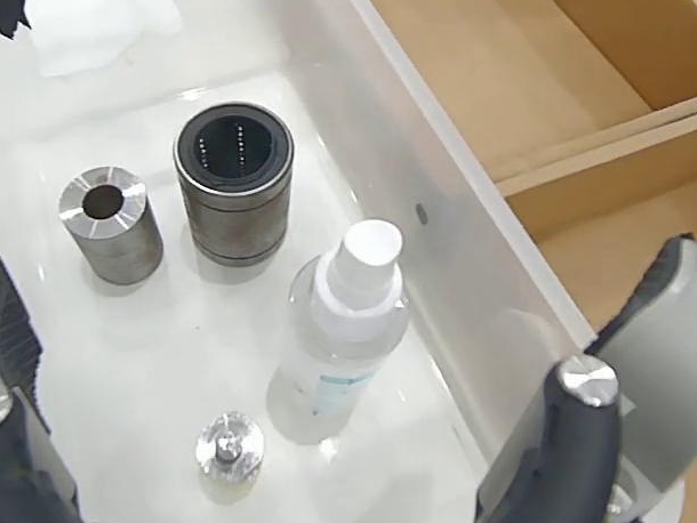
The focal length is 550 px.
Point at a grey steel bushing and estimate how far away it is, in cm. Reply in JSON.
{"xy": [111, 217], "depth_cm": 23.9}
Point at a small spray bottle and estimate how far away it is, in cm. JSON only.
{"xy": [345, 324], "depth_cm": 15.9}
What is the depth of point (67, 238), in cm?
29.0
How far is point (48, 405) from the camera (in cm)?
24.9
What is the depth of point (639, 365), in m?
0.084
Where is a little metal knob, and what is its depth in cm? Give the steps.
Position in the image: (229, 447)
Edge pixels: (222, 481), (238, 411)
Span in the image = √((238 - 222)² + (481 - 411)²) = 72 px
Real span ≈ 2.8 cm
Distance from the camera = focal length · real span / span in the image = 550 · 2.8 / 72 = 21.4 cm
